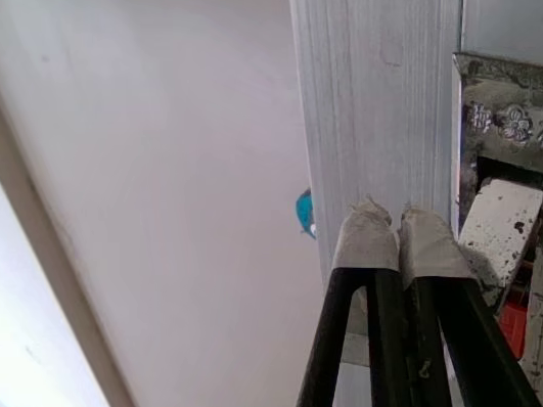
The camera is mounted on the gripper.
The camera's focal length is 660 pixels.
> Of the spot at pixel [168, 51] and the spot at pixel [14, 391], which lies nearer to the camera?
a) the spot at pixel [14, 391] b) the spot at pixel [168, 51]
b
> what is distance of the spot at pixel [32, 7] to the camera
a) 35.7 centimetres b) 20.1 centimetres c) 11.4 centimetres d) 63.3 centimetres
d
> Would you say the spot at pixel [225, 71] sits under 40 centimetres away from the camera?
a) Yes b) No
b
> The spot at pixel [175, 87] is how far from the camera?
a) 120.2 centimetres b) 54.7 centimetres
b
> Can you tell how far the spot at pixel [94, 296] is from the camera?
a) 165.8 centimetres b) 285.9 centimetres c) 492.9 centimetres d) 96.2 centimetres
d
